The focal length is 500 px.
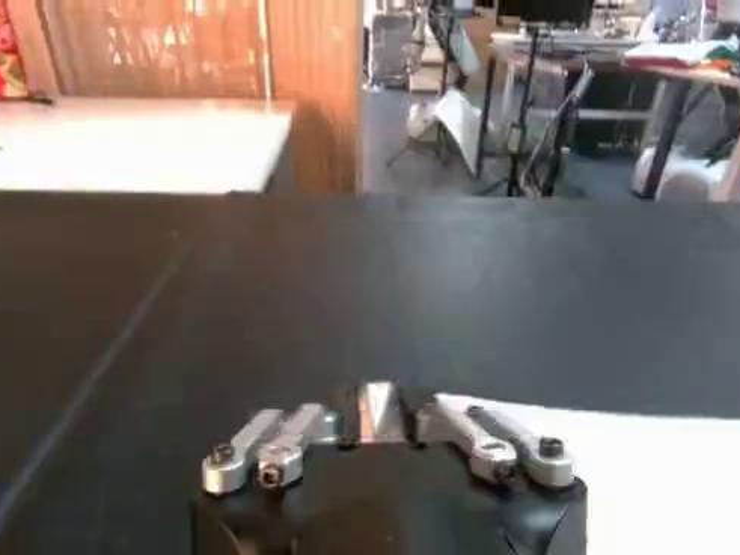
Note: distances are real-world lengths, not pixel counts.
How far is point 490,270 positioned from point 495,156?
10.376 ft

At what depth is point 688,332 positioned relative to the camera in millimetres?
344

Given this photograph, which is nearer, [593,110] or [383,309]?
[383,309]

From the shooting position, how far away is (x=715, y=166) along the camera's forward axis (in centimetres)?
257.4

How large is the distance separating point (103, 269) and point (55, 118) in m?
0.661

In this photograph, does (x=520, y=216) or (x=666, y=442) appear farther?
(x=520, y=216)

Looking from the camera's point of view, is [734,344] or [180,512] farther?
[734,344]

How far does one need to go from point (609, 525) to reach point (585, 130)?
4199mm

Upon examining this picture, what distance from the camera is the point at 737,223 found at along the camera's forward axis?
0.507 metres

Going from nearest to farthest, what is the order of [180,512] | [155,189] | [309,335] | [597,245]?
[180,512] → [309,335] → [597,245] → [155,189]

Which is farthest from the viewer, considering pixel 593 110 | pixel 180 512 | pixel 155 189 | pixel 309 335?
pixel 593 110

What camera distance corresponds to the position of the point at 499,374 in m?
0.300

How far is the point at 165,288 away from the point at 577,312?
11.97 inches

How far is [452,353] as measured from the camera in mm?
316

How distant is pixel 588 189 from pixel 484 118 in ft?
2.615

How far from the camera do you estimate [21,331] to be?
1.051 ft

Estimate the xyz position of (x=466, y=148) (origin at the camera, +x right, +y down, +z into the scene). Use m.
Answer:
(0.610, -0.819, 3.193)

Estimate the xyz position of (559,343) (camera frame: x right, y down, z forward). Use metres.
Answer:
(0.123, 0.043, 0.329)

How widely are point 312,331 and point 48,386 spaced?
159mm

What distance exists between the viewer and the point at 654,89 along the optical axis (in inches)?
143.69

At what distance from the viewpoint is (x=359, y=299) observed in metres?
0.366

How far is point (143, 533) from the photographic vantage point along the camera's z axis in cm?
20.4

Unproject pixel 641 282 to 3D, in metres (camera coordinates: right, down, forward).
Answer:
(0.214, 0.004, 0.401)
